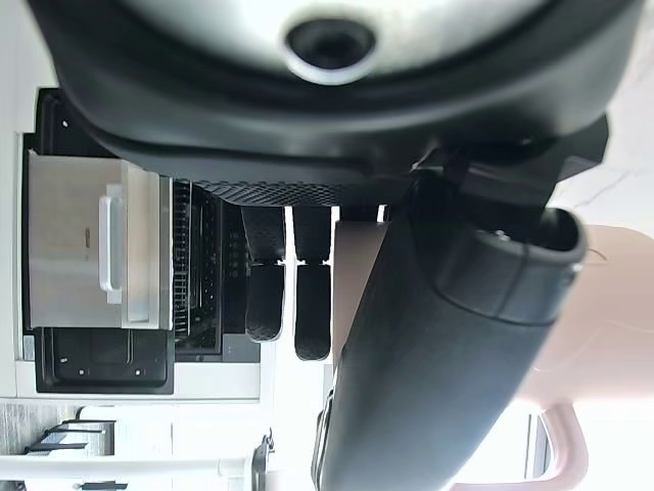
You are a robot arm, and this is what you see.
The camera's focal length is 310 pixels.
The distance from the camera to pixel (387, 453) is 0.08 m.
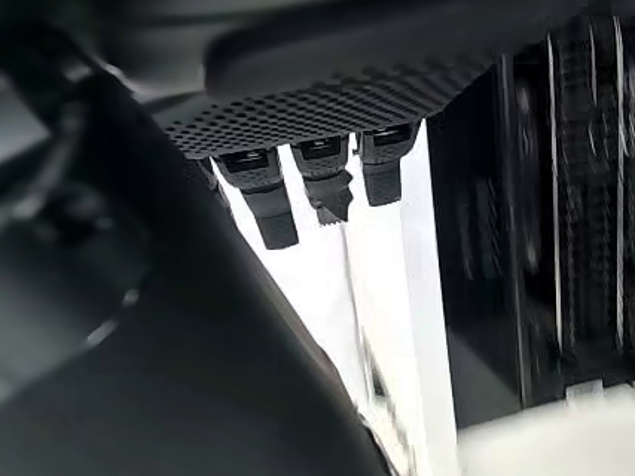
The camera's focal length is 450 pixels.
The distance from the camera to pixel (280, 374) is 0.06 m.
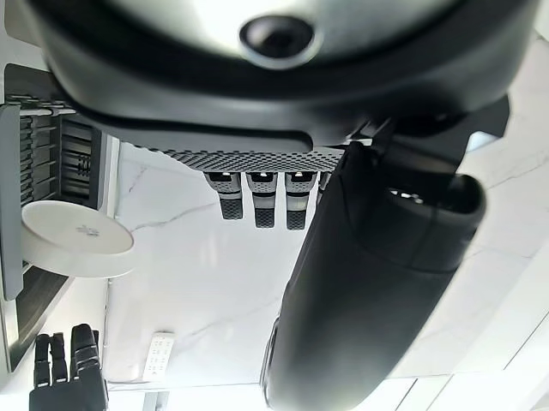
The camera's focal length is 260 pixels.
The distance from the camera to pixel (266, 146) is 0.07 m.
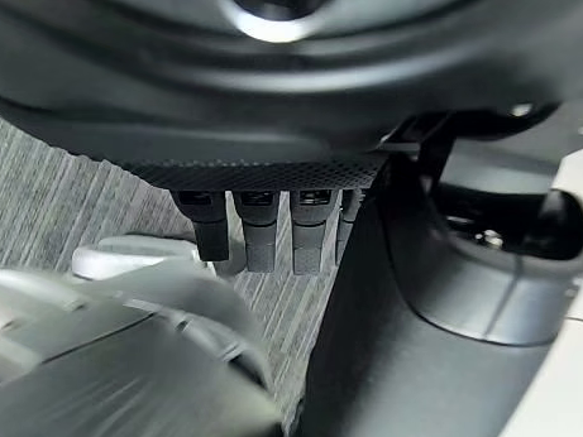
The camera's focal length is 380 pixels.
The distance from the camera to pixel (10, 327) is 0.11 m.
